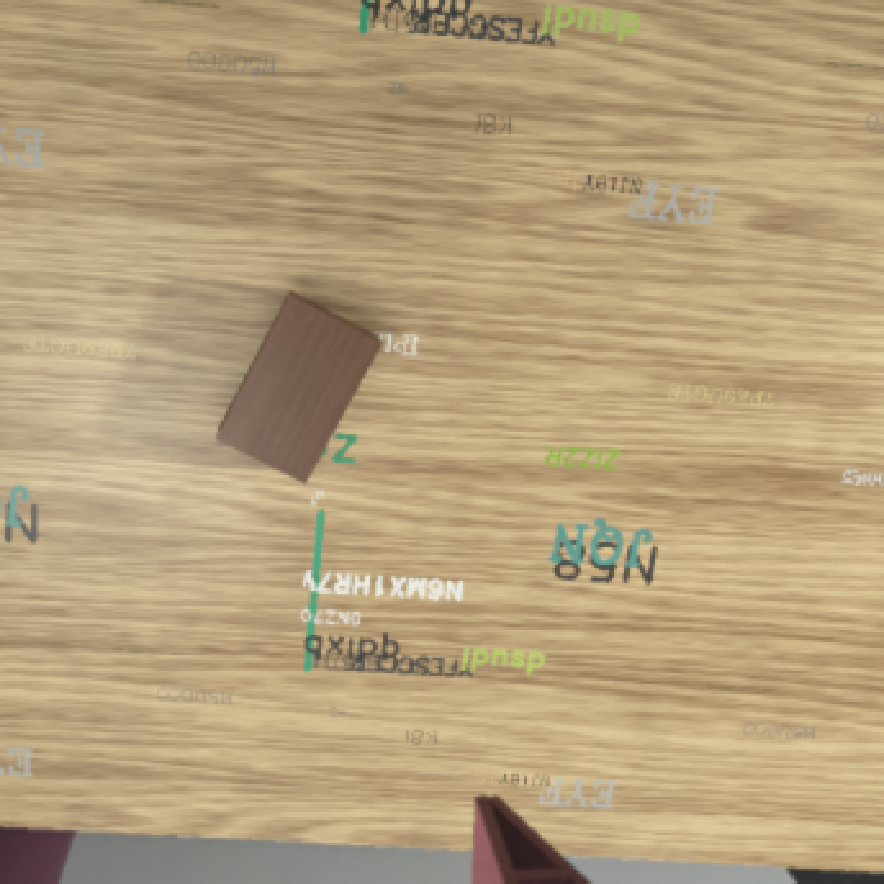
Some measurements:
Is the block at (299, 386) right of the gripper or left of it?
Looks like right.

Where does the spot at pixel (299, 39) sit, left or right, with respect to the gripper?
Right, as far as I can tell.

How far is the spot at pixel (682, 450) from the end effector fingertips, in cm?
36.7cm from the fingertips.

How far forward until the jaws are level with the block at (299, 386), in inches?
11.4in ahead.

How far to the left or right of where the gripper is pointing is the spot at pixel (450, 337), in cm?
For the spot at pixel (450, 337): 8.3cm to the right.

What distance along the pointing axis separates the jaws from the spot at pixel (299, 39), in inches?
Still 12.5in.

